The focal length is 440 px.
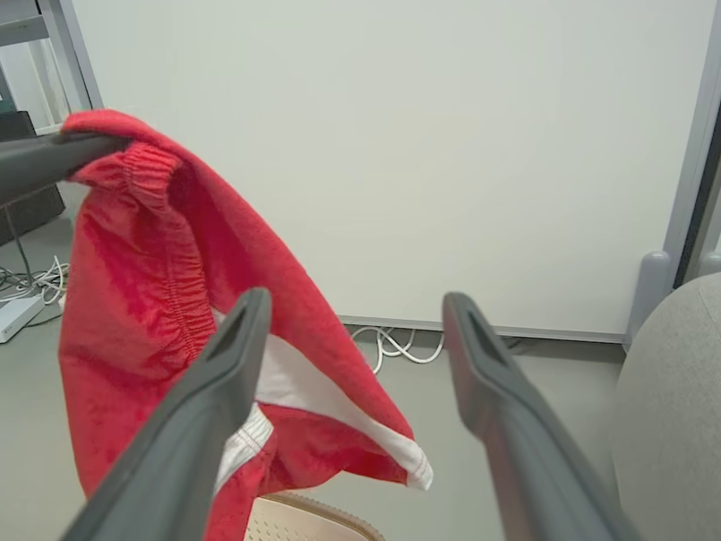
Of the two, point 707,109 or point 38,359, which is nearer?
point 707,109

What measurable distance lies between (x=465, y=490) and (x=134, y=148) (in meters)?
0.619

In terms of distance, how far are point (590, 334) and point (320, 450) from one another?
2.243 ft

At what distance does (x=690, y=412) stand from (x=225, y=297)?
364mm

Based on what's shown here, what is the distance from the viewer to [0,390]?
0.895 m

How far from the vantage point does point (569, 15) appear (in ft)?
1.863

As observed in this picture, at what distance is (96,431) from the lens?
180mm

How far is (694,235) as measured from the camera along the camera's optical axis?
66.7 centimetres

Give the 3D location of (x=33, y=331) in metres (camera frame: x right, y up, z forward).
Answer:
(-0.836, -0.157, 1.086)

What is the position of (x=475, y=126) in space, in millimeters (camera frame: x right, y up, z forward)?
(172, 217, 661)

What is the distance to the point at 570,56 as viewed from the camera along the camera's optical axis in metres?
0.589

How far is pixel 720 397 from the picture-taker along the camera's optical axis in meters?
0.312

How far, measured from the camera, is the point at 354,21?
0.637 m

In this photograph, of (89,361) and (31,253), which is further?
(31,253)

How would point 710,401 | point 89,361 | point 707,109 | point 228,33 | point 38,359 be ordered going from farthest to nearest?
point 38,359
point 228,33
point 707,109
point 710,401
point 89,361

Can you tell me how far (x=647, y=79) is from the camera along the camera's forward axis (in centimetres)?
57.8

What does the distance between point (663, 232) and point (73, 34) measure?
103.7cm

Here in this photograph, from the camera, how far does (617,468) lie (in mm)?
465

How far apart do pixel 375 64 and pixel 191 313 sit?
580 mm

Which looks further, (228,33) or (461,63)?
(228,33)

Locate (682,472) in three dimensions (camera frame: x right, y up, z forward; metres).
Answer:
(0.245, -0.154, 0.318)

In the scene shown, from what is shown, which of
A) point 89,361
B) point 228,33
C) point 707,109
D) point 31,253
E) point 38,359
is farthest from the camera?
point 31,253

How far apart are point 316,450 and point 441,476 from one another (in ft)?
1.470
